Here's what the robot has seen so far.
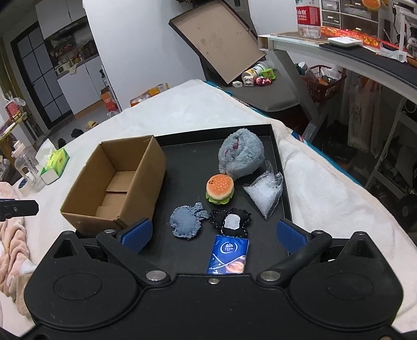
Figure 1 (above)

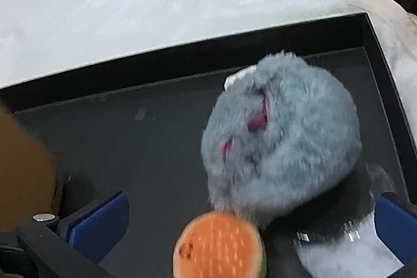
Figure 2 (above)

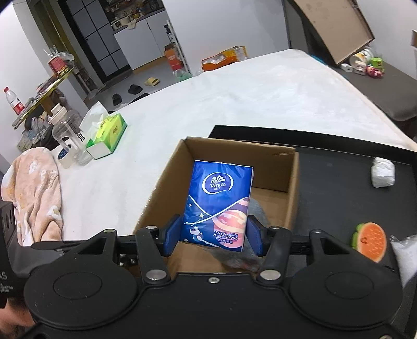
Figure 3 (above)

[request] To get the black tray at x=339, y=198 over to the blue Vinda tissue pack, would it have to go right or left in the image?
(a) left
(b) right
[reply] a
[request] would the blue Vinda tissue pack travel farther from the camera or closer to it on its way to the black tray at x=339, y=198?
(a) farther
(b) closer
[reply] a
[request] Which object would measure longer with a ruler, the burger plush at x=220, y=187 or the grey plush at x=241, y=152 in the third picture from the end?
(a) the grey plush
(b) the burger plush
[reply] a
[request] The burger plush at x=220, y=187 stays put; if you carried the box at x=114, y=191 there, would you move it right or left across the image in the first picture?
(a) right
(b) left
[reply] a
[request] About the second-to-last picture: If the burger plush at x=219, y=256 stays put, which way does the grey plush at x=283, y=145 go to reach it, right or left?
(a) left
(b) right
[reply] a
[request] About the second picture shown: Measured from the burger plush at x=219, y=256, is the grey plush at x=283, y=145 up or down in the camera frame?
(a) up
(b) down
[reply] a
